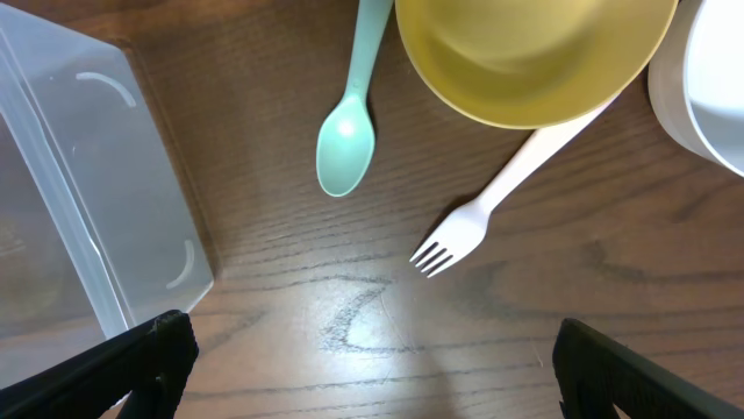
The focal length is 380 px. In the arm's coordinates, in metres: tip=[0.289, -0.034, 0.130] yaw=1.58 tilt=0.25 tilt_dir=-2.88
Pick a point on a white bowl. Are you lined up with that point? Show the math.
White bowl: at (686, 105)
Going straight down, the gripper lands at: (384, 221)
Error right in the picture ≈ 0.138 m
Error up in the picture ≈ 0.067 m
Picture right, in the arm's axes = (cos(yaw), sin(yaw)) = (cos(1.58), sin(1.58)) = (-0.009, 1.000)
Picture up, in the arm's axes = (-sin(yaw), cos(yaw)) = (-1.000, -0.009)
Move = error right × picture right + error up × picture up = 0.138 × (-0.009, 1.000) + 0.067 × (-1.000, -0.009) = (-0.068, 0.137) m
Target = tip + move = (0.289, -0.034) + (-0.068, 0.137) = (0.221, 0.103) m
Distance to move = √((-0.068)² + 0.137²) = 0.153 m
Lined up (within 0.02 m)? 0.153 ≥ 0.02, so no
